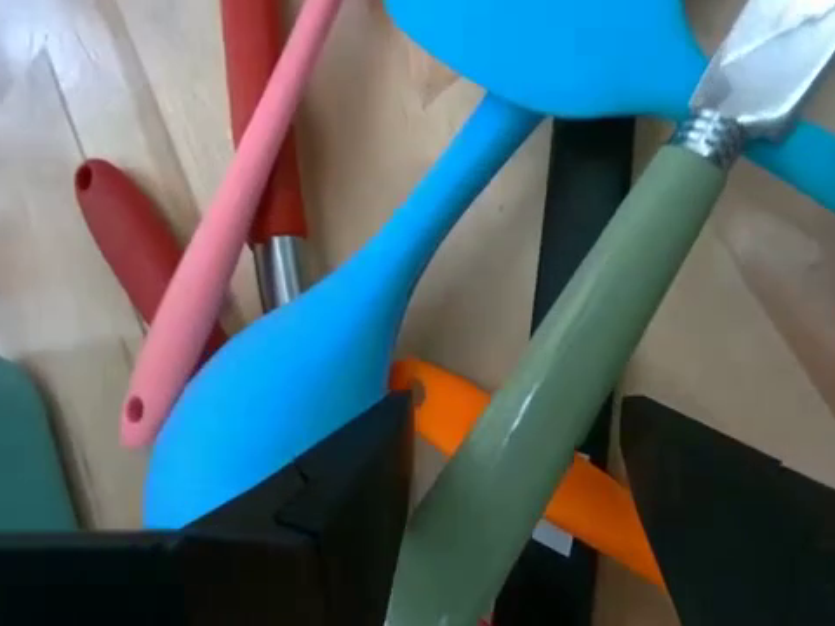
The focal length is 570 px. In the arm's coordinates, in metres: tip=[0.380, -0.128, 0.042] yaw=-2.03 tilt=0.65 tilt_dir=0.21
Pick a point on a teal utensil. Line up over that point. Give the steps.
Teal utensil: pixel (480, 510)
Where the gripper would land: (519, 417)
Error right in the picture: about 0.000 m
Error up in the picture: about -0.014 m
Picture right, in the arm's axes = (cos(yaw), sin(yaw)) = (cos(-2.03), sin(-2.03)) = (-0.443, -0.896)
Picture up, in the arm's axes = (-sin(yaw), cos(yaw)) = (0.896, -0.443)
Move = error right * picture right + error up * picture up = 0.000 * (-0.443, -0.896) + (-0.014) * (0.896, -0.443) = (-0.013, 0.006) m
New position = tip + move = (0.380, -0.128) + (-0.013, 0.006) = (0.367, -0.122) m
Distance to move = sqrt((-0.013)^2 + 0.006^2) = 0.014 m
Lined up to begin with (within 0.02 m)? 0.014 < 0.02, so yes
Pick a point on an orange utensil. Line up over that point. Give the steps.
Orange utensil: pixel (592, 510)
Where the gripper would land: (519, 417)
Error right in the picture: about 0.008 m
Error up in the picture: about -0.022 m
Picture right, in the arm's axes = (cos(yaw), sin(yaw)) = (cos(-2.03), sin(-2.03)) = (-0.443, -0.896)
Picture up, in the arm's axes = (-sin(yaw), cos(yaw)) = (0.896, -0.443)
Move = error right * picture right + error up * picture up = 0.008 * (-0.443, -0.896) + (-0.022) * (0.896, -0.443) = (-0.023, 0.003) m
New position = tip + move = (0.380, -0.128) + (-0.023, 0.003) = (0.357, -0.125) m
Distance to move = sqrt((-0.023)^2 + 0.003^2) = 0.023 m
Lined up to begin with (within 0.02 m)? 0.023 >= 0.02, so no
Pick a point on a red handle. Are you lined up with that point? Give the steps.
Red handle: pixel (133, 235)
Where the gripper would land: (519, 417)
Error right in the picture: about -0.147 m
Error up in the picture: about 0.060 m
Picture right, in the arm's axes = (cos(yaw), sin(yaw)) = (cos(-2.03), sin(-2.03)) = (-0.443, -0.896)
Picture up, in the arm's axes = (-sin(yaw), cos(yaw)) = (0.896, -0.443)
Move = error right * picture right + error up * picture up = -0.147 * (-0.443, -0.896) + 0.060 * (0.896, -0.443) = (0.119, 0.105) m
New position = tip + move = (0.380, -0.128) + (0.119, 0.105) = (0.499, -0.023) m
Distance to move = sqrt(0.119^2 + 0.105^2) = 0.159 m
Lined up (within 0.02 m)? 0.159 >= 0.02, so no
